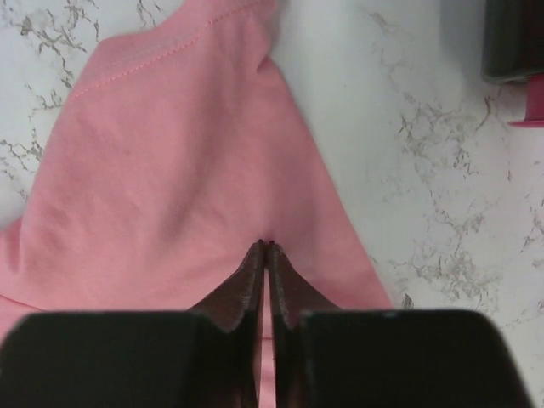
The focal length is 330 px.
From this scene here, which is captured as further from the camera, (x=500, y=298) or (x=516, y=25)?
(x=500, y=298)

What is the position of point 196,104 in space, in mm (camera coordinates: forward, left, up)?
(129, 29, 39)

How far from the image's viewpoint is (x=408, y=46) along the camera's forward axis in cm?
13.5

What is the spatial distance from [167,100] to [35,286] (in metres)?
0.101

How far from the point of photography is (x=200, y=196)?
143mm

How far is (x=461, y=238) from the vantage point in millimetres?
154

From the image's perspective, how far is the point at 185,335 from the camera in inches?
1.30

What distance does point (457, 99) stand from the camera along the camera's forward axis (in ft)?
0.458

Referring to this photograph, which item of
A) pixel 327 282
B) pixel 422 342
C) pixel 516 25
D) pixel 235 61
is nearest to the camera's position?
pixel 422 342

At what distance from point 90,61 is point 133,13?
0.026m

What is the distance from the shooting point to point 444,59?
136 millimetres

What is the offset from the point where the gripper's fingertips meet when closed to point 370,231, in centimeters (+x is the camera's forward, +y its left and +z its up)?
(0.3, -4.8, 0.9)

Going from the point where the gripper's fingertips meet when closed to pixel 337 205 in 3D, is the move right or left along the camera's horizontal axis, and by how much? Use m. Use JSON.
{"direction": "right", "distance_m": 0.032}

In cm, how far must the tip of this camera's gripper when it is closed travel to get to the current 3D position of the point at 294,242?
1.3

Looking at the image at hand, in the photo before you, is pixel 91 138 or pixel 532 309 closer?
pixel 91 138

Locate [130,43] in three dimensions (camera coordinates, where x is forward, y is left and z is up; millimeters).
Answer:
(130, 55, 63)

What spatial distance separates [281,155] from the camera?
0.462ft

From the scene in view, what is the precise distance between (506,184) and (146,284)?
169 millimetres

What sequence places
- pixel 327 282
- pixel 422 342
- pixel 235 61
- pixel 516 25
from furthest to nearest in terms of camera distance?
pixel 327 282 → pixel 235 61 → pixel 516 25 → pixel 422 342

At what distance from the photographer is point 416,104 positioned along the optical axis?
0.140 m

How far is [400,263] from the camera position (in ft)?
0.512

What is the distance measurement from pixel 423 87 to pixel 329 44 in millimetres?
44

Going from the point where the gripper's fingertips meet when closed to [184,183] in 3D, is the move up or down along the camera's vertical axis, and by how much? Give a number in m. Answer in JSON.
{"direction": "up", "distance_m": 0.030}

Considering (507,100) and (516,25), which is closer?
(516,25)

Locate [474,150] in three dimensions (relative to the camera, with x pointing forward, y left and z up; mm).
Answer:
(144, -90, 24)

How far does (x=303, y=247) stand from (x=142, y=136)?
83 millimetres

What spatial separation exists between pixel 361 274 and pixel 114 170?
0.389ft
